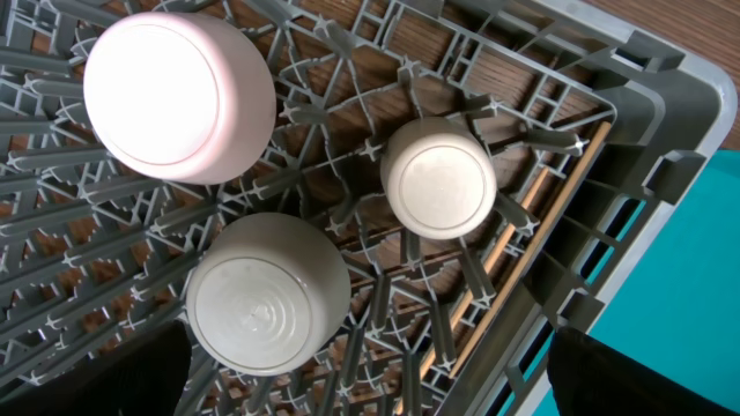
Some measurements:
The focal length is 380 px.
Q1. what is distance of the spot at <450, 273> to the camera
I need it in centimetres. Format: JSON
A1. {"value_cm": 31.8}

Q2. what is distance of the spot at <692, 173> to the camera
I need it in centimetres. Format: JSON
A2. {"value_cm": 20.0}

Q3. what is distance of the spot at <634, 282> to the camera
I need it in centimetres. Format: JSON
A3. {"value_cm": 31.5}

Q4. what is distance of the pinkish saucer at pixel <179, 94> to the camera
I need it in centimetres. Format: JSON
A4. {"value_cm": 22.1}

